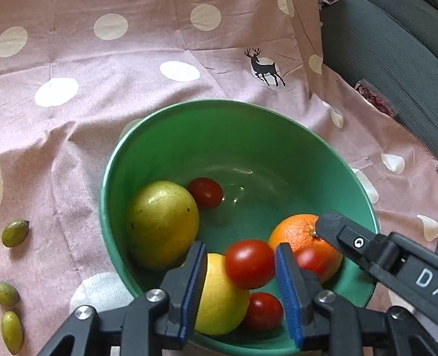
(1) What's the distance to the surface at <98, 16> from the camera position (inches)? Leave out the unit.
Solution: 14.0
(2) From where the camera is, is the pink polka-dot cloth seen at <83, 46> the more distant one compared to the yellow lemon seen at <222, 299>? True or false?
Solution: true
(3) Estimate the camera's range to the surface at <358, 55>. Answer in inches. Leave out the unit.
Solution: 20.8
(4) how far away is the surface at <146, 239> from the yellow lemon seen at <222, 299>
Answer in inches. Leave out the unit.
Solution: 2.4
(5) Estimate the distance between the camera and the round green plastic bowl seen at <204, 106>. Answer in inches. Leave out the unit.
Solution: 8.1
